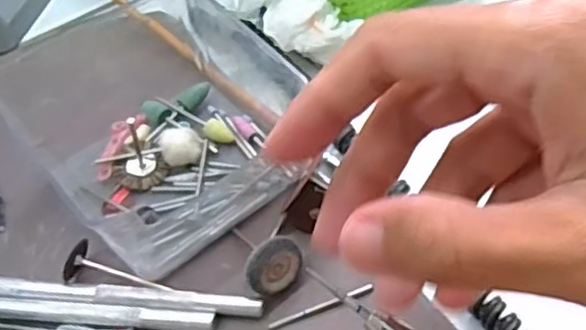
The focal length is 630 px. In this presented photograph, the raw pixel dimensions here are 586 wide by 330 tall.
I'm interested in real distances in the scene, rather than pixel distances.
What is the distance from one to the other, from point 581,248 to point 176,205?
0.663ft

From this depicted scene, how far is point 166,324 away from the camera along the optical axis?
0.260 m

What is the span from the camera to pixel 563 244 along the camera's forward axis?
118mm

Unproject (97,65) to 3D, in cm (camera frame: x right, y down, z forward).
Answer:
(-10.1, -5.4, 35.0)

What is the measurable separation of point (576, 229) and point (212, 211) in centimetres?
19.0

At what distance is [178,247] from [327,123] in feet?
0.444

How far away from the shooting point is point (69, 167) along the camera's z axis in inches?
12.07

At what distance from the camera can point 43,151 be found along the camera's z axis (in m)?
0.308

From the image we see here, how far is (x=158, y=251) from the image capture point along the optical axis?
27.7 cm

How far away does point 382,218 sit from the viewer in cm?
14.5

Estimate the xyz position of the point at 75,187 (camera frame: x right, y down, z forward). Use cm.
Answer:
(-9.6, 0.9, 30.2)

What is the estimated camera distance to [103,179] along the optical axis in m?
0.302

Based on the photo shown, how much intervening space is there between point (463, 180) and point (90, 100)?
0.225 metres

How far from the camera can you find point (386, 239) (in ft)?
0.473

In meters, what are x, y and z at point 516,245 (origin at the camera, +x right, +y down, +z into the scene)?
(0.046, 0.016, 0.123)

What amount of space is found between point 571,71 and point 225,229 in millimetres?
189

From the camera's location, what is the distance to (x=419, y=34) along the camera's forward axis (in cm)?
14.1
